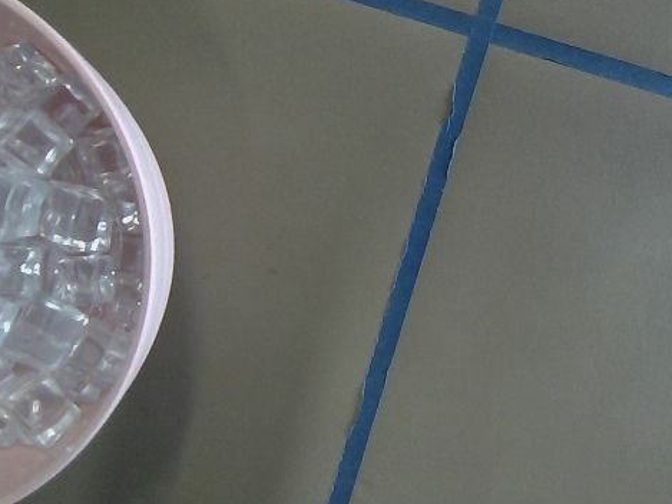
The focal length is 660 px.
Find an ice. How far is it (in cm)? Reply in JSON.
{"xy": [76, 221], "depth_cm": 26.4}
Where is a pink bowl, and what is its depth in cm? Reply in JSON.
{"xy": [0, 477], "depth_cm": 24.1}
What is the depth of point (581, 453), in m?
0.324
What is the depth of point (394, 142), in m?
0.315
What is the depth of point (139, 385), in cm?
32.1
